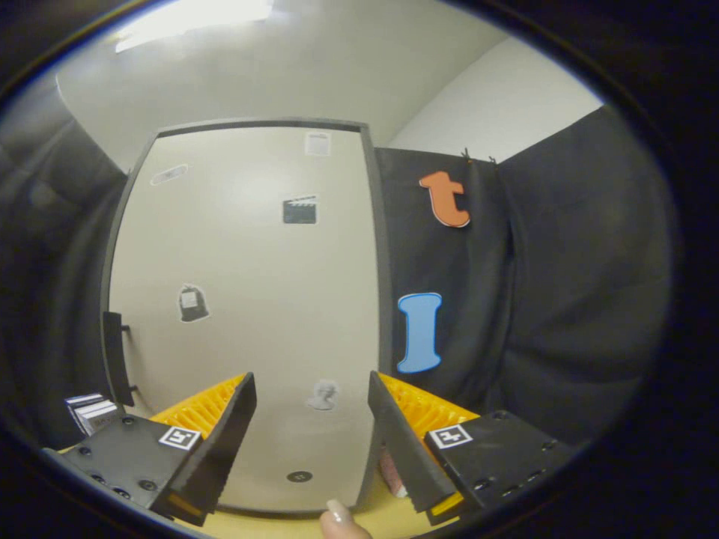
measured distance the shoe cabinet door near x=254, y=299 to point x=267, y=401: 5.5 in
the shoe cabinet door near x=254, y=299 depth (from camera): 9.9 in
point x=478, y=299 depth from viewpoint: 29.2 in
